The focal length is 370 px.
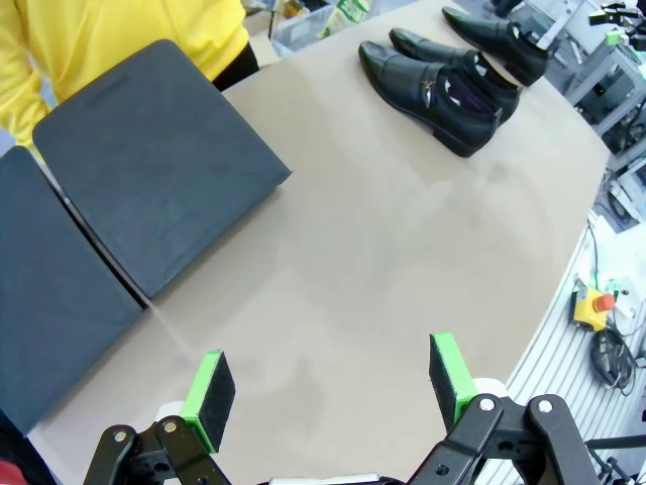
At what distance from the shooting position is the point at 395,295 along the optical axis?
462 millimetres

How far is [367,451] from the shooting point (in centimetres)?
38.9

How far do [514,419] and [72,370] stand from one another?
0.382m

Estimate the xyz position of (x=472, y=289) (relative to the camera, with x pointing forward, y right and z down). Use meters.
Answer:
(0.490, 0.210, 0.059)

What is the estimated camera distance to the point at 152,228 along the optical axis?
0.352 metres

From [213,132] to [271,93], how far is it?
0.182m

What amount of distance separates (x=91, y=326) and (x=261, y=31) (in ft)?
5.361

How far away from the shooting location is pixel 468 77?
1.716 feet

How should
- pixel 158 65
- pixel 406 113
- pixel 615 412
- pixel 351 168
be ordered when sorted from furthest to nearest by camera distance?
pixel 615 412, pixel 406 113, pixel 351 168, pixel 158 65

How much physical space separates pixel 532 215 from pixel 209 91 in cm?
54.0

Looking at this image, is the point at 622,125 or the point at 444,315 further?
the point at 622,125

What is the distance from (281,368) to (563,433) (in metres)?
0.361

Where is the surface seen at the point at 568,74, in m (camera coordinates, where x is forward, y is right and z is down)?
(2.166, 1.888, -1.343)

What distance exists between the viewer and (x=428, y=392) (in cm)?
42.8

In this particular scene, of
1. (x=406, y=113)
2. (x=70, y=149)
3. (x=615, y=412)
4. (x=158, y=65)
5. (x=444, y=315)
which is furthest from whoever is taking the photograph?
(x=615, y=412)

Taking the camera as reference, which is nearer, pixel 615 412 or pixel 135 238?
pixel 135 238

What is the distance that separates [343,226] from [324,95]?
0.228m

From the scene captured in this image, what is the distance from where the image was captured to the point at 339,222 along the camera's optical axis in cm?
48.1

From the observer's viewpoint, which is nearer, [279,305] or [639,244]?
[279,305]

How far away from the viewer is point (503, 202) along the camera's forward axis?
0.557 metres

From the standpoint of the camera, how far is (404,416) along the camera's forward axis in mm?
411

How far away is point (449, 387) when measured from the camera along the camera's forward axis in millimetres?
107

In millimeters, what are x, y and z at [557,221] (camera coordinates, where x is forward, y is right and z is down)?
(575, 424, -47)
